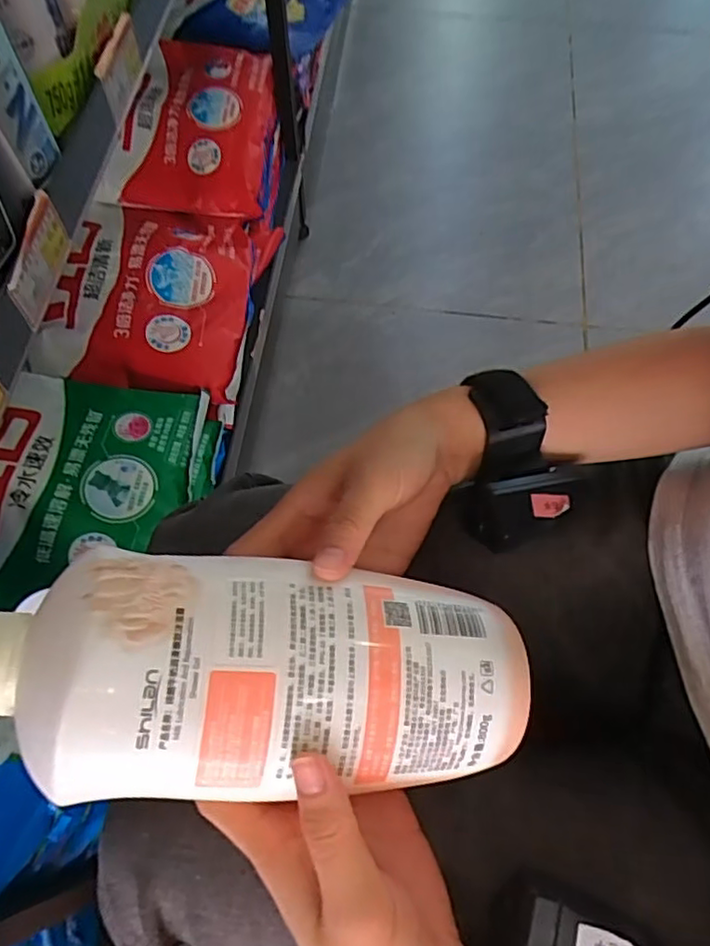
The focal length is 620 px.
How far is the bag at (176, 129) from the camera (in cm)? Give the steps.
Edges: (205, 44), (180, 213)
Physical size ≈ 22.1 cm
Size in the image = sqrt((205 - 180)^2 + (213 - 44)^2) = 171 px
Distance from the camera = focal length * physical size / size in the image = 620 * 22.1 / 171 = 80.1 cm
